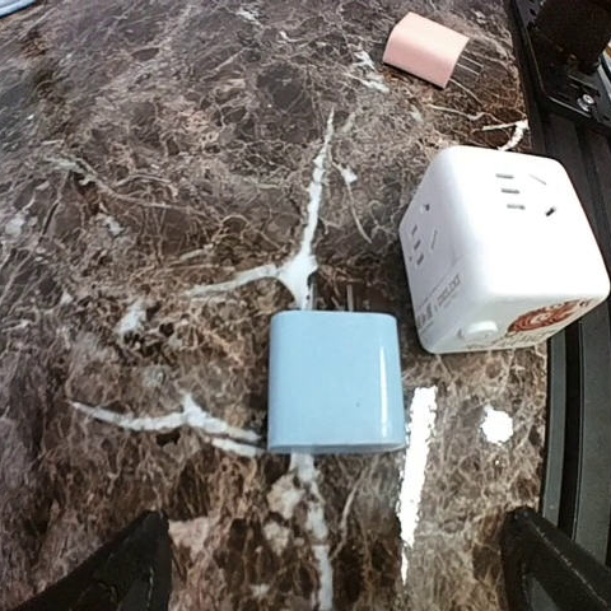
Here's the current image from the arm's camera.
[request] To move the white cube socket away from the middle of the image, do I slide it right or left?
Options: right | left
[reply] right
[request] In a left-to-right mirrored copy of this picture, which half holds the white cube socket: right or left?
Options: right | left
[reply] left
